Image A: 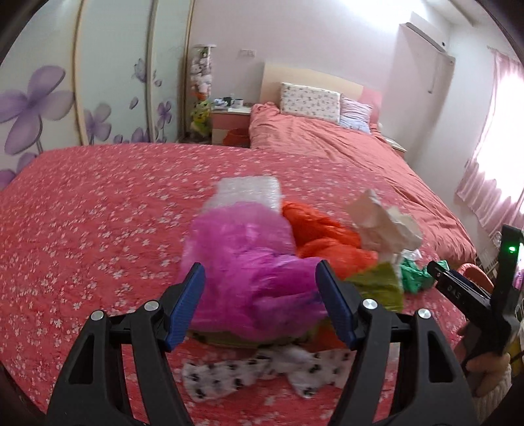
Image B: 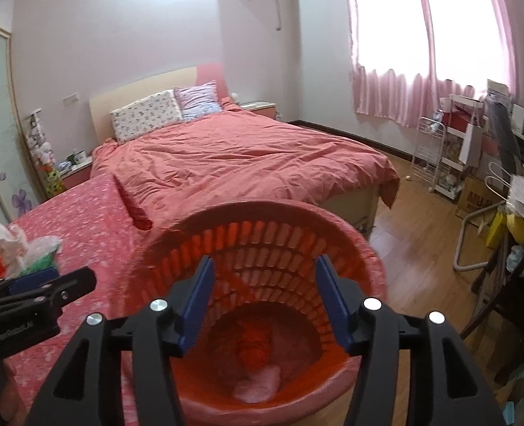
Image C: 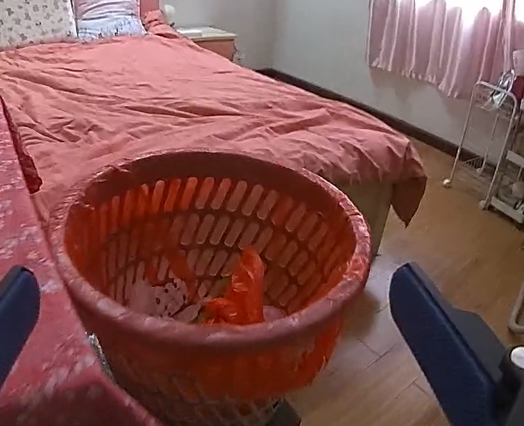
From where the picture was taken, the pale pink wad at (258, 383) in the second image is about 29.8 centimeters away.
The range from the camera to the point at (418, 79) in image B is 144.7 centimeters.
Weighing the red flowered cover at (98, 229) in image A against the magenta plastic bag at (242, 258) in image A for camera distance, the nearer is the magenta plastic bag.
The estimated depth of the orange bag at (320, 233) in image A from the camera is 23.2 centimeters.
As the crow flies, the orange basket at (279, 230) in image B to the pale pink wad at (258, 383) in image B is 25.6 centimeters.
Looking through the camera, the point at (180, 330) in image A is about 6.9 centimeters away.
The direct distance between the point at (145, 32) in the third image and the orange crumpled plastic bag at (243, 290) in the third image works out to 228.9 centimeters.
